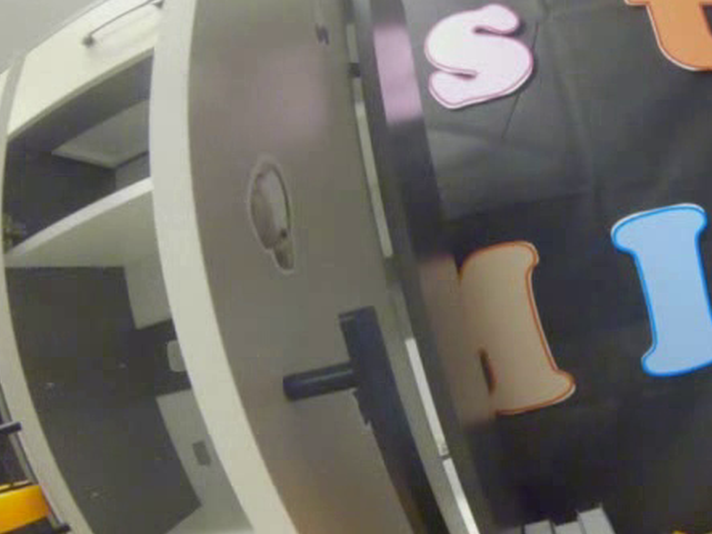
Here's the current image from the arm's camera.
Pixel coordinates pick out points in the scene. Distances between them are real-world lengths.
The point at (662, 383) and the point at (617, 193) sit about 36.4 centimeters from each other.
The point at (148, 452) sits 75.8 centimeters from the camera.
As for the point at (248, 250) and the point at (564, 351), the farther away is the point at (564, 351).
The point at (219, 110) is at a depth of 16.7 centimeters.
The distance from the point at (219, 110) to the point at (148, 407) is 77.7 centimeters.
Out of the point at (662, 383) and the point at (148, 407), the one further from the camera is the point at (148, 407).
Relative to the camera, the point at (617, 193) sits at a depth of 74.7 centimeters.
